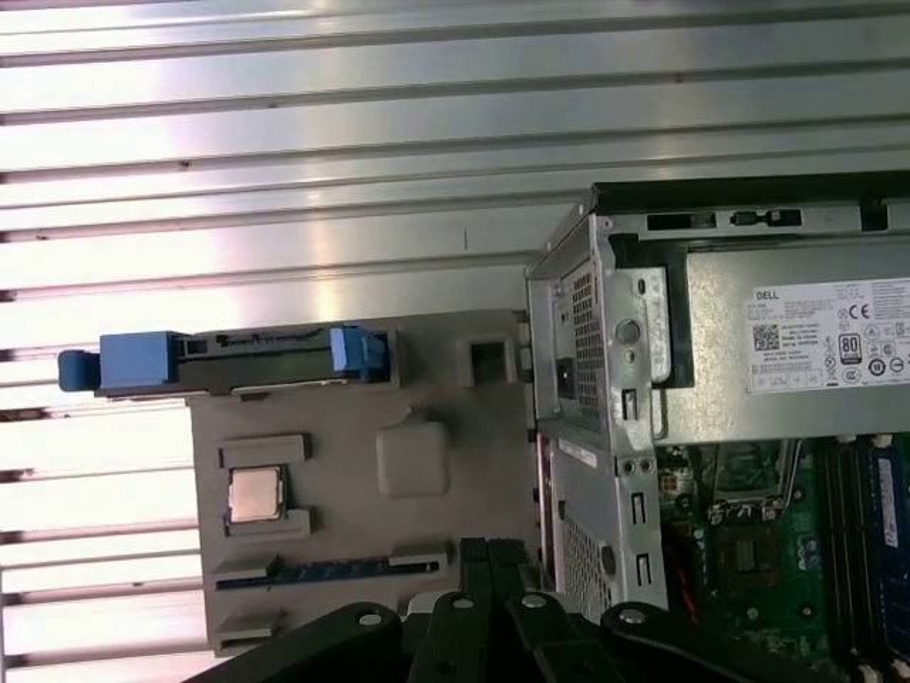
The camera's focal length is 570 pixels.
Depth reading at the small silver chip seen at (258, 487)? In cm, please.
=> 35.7
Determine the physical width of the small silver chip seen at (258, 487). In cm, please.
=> 3.4
